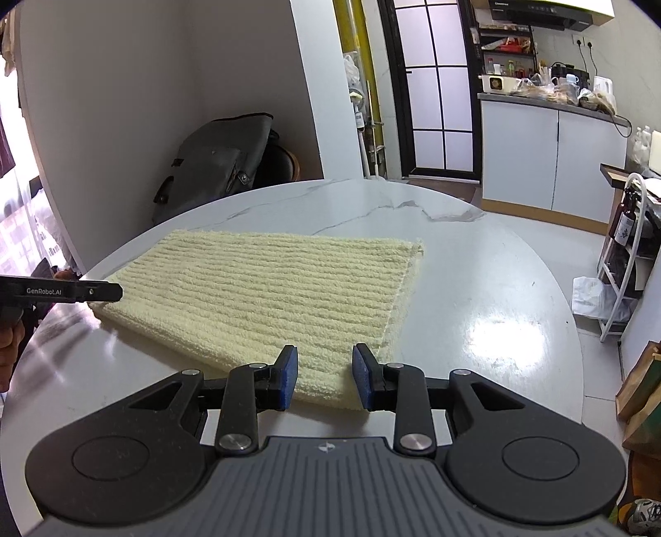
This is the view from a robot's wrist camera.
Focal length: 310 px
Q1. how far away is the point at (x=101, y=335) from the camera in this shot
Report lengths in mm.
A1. About 227 millimeters

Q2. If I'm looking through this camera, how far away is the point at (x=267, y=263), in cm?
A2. About 26.9 centimeters

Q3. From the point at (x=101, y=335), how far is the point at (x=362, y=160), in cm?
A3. About 233.8 centimeters

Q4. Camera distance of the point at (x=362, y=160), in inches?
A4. About 90.0 inches

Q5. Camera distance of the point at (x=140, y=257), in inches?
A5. About 13.4 inches

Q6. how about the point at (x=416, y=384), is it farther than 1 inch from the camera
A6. Yes

